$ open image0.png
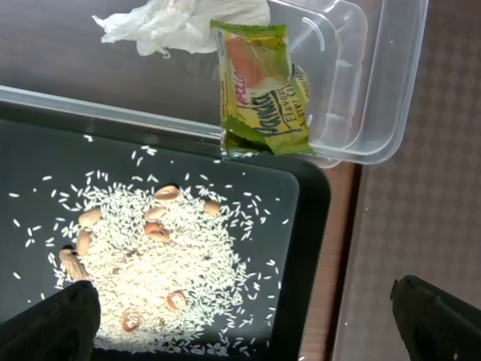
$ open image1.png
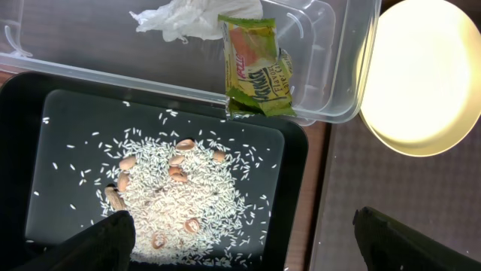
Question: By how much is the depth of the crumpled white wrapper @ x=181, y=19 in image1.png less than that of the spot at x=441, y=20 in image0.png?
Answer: 8.0 cm

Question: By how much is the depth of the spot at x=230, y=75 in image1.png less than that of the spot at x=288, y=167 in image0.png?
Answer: 11.5 cm

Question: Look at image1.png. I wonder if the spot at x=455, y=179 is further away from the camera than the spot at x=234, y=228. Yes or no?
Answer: yes

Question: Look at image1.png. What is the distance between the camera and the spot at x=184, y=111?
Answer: approx. 25.7 cm

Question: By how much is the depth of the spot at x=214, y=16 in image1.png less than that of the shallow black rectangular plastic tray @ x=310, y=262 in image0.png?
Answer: 3.4 cm

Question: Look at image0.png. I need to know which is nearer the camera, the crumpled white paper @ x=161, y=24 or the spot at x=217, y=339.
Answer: the crumpled white paper @ x=161, y=24

